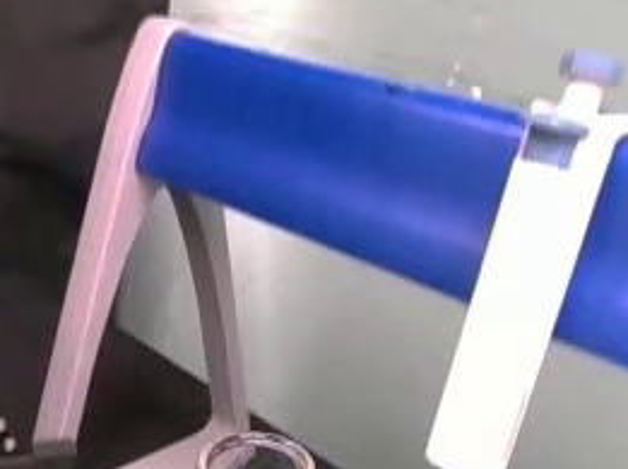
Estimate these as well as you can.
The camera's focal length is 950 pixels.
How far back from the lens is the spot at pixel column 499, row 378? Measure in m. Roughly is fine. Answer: The spot at pixel column 499, row 378 appears at a camera distance of 0.31 meters.
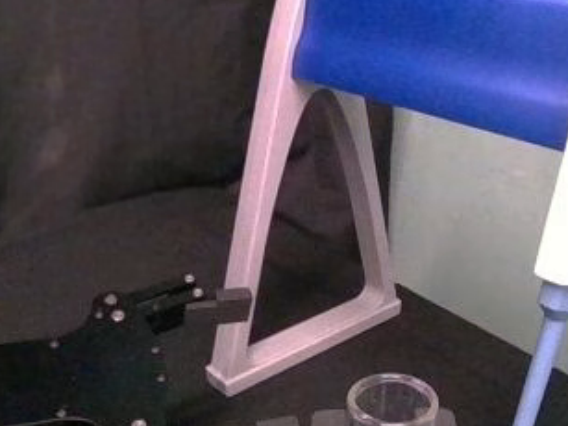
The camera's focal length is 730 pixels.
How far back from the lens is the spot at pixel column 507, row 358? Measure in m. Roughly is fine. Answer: The spot at pixel column 507, row 358 appears at a camera distance of 0.54 meters.
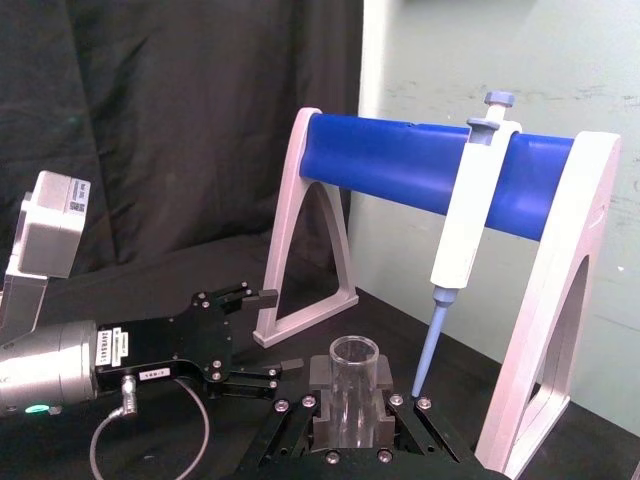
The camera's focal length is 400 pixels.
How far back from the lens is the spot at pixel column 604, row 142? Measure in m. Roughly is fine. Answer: The spot at pixel column 604, row 142 appears at a camera distance of 0.24 meters.
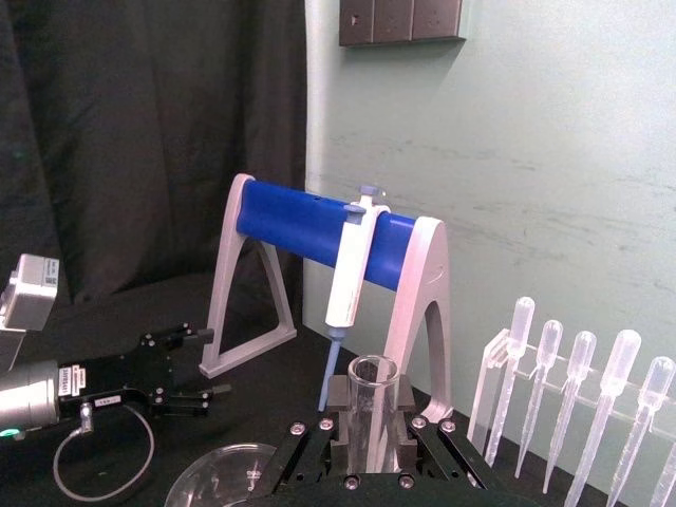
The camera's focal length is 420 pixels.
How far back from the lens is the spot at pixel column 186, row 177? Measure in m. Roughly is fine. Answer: The spot at pixel column 186, row 177 appears at a camera distance of 0.84 meters.
